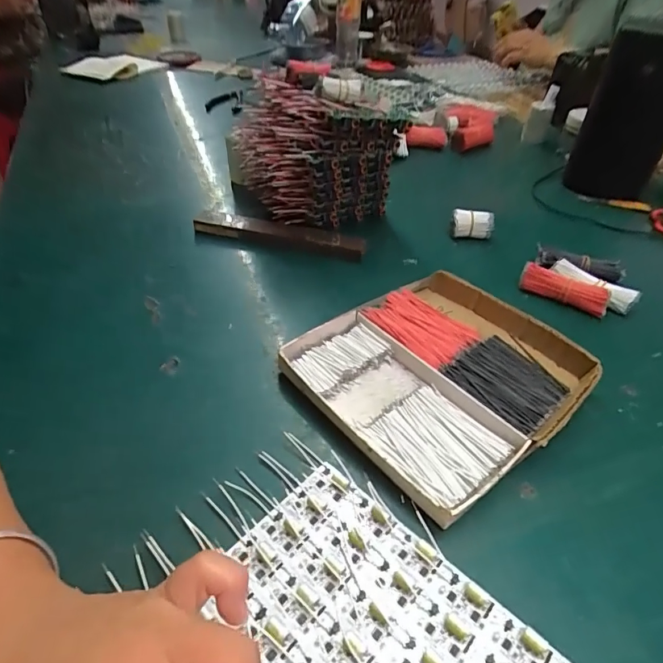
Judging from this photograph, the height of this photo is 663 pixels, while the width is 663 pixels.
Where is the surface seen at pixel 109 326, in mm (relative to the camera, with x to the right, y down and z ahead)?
(-211, -5, 431)

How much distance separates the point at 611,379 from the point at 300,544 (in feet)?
0.97

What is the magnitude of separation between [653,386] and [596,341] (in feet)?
0.20

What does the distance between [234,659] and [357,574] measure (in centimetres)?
10.8

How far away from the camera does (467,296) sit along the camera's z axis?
448 mm

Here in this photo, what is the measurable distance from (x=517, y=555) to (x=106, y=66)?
142.1cm

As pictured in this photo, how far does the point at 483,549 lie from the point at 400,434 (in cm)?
9.2

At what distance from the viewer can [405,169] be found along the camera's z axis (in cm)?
77.6

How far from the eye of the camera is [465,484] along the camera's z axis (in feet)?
0.99

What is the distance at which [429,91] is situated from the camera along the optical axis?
99.7 cm

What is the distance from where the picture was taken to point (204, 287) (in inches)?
18.50

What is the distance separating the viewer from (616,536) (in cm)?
28.8

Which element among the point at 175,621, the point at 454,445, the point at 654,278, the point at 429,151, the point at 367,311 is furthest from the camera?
the point at 429,151

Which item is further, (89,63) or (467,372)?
(89,63)

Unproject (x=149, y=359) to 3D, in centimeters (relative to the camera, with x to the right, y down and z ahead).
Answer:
(-16.2, 2.5, 40.1)

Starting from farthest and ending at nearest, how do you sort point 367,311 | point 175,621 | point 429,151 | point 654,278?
point 429,151 → point 654,278 → point 367,311 → point 175,621

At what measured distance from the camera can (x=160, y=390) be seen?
14.86 inches

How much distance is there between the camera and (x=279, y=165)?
513 mm

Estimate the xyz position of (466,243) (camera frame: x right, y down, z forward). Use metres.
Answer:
(0.169, -0.111, 0.566)

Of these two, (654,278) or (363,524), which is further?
(654,278)

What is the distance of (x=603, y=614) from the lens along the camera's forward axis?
0.839 feet

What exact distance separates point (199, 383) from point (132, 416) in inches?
2.26

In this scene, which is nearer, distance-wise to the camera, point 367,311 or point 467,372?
point 467,372
